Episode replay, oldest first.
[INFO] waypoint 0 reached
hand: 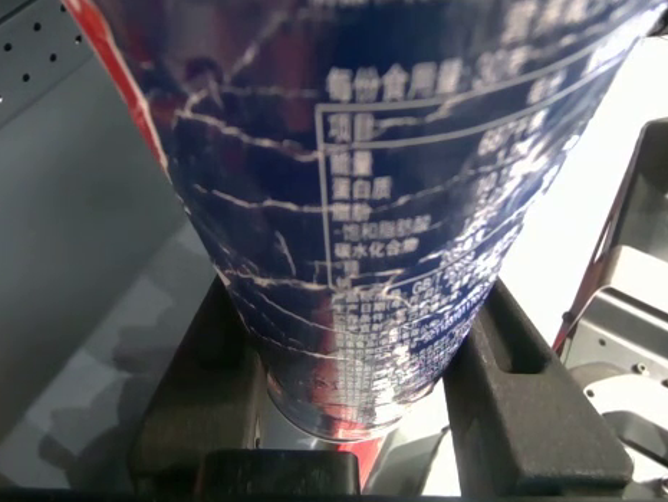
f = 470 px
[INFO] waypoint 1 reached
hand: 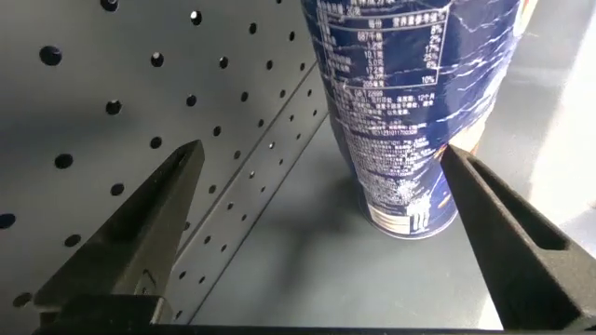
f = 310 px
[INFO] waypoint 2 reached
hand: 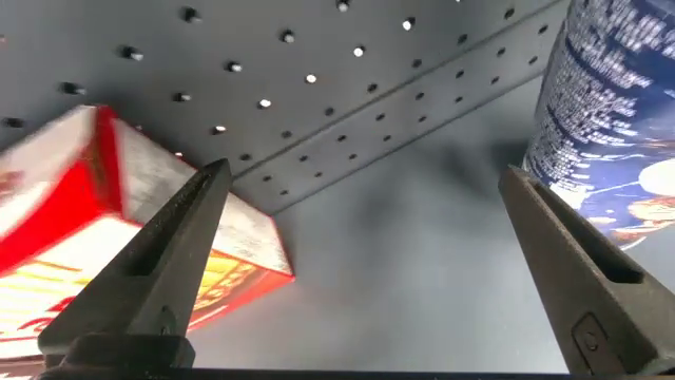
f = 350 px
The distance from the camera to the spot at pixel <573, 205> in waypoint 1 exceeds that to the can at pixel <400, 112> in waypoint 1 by 9.0 cm.
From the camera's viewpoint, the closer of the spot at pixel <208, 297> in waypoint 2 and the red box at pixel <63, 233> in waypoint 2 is the red box at pixel <63, 233> in waypoint 2.
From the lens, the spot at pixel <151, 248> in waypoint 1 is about 8.2 cm away.
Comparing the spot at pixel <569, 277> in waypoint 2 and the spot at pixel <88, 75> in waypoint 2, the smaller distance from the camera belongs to the spot at pixel <569, 277> in waypoint 2.
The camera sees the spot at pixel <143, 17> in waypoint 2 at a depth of 10.9 cm.
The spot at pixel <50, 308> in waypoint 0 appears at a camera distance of 24.7 cm.
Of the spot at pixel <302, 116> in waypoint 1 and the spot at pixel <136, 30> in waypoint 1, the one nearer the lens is the spot at pixel <136, 30> in waypoint 1.
